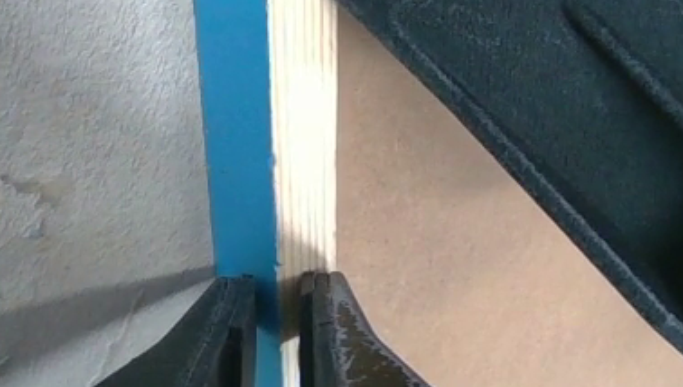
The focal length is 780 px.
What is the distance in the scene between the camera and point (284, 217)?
14.3 cm

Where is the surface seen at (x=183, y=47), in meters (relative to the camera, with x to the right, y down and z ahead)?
(-0.027, -0.025, 0.132)

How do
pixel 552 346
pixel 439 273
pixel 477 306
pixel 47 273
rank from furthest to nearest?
pixel 552 346
pixel 477 306
pixel 439 273
pixel 47 273

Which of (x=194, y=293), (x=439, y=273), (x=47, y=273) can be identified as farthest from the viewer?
(x=439, y=273)

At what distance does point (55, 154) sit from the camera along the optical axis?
0.12m

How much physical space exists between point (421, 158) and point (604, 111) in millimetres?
68

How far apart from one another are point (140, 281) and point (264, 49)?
0.05 metres

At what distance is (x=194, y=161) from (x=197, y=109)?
0.033ft

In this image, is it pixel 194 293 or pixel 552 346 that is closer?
pixel 194 293

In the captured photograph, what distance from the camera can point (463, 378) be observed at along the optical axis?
0.765 ft

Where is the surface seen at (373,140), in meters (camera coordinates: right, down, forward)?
(0.007, -0.011, 0.165)

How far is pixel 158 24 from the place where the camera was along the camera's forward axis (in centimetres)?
12.6

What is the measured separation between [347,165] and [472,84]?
1.95 inches

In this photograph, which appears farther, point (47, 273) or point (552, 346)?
point (552, 346)

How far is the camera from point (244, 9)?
0.414 ft

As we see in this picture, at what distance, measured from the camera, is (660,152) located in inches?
4.56

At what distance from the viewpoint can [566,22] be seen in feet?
0.36

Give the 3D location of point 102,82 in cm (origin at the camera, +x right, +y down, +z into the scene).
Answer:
(-3.9, -1.8, 12.3)

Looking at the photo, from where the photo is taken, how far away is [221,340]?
0.347 feet

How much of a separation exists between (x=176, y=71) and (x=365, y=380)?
0.218ft

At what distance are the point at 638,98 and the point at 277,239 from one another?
0.07 metres

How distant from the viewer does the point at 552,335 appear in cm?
26.4

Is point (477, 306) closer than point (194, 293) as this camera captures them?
No
